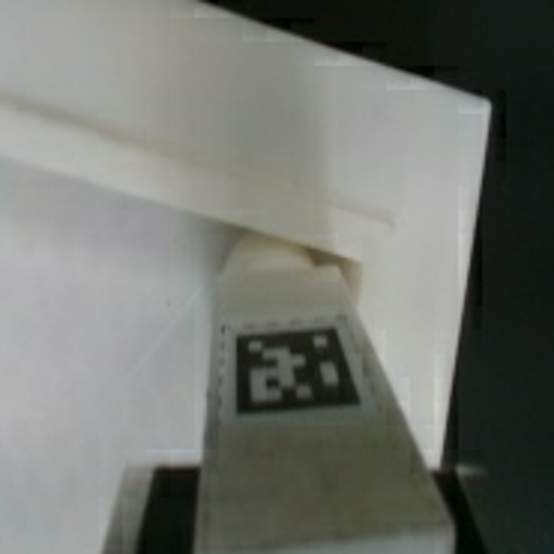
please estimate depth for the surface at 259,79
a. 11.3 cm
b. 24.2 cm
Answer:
a. 11.3 cm
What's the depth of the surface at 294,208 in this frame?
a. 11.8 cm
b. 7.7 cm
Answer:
a. 11.8 cm
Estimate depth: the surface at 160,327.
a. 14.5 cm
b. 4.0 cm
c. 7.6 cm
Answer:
a. 14.5 cm
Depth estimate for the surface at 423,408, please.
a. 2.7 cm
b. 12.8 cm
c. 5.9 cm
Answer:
b. 12.8 cm
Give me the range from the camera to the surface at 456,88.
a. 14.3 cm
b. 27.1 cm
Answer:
a. 14.3 cm
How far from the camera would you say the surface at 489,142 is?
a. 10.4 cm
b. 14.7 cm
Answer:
b. 14.7 cm
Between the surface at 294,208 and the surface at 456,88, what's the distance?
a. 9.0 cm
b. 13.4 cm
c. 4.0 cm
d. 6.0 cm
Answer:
d. 6.0 cm
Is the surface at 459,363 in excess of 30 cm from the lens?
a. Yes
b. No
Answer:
b. No
